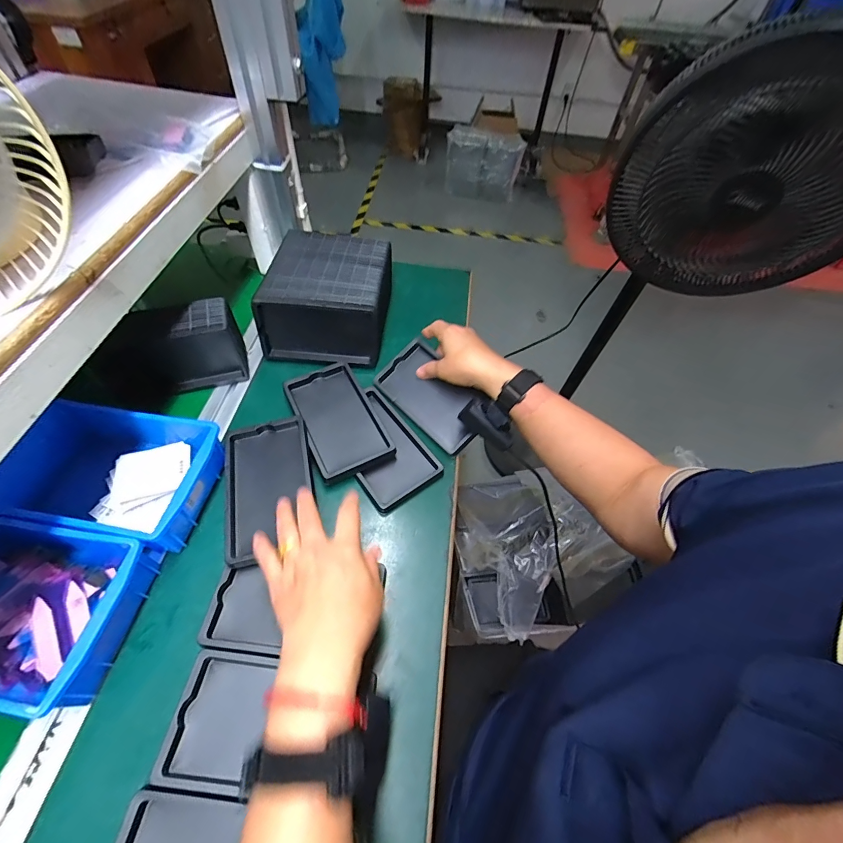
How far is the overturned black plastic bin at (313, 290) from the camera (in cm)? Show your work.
Edges: (252, 298), (390, 298)
Real size ~ 20.7 cm
Size in pixels = 390 - 252 = 138 px
Focal length ~ 400 px
Depth = focal length * real size / size in pixels = 400 * 20.7 / 138 = 60.0 cm
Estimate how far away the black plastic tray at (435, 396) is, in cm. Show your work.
Edges: (392, 361), (474, 436)
Real size ~ 15.0 cm
Size in pixels = sqrt((474 - 392)**2 + (436 - 361)**2) = 111 px
Depth = focal length * real size / size in pixels = 400 * 15.0 / 111 = 54.1 cm
